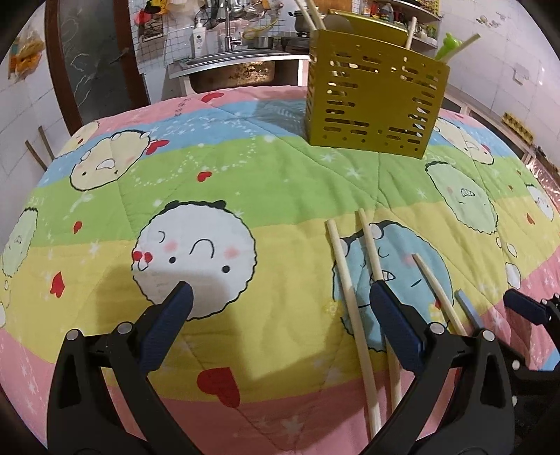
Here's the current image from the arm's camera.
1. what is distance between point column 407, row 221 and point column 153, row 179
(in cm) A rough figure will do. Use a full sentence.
In the real scene, point column 407, row 221 and point column 153, row 179 are separated by 24cm, point to point.
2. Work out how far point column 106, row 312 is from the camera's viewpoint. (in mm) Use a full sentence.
Seen from the camera, point column 106, row 312 lies at a depth of 104mm.
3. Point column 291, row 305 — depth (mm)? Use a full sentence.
Point column 291, row 305 lies at roughly 119mm from the camera.
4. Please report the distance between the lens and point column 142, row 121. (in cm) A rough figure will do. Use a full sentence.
The depth of point column 142, row 121 is 28cm.
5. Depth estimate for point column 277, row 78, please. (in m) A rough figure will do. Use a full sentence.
In camera coordinates, point column 277, row 78 has a depth of 0.99m.
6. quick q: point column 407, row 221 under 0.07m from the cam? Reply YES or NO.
NO
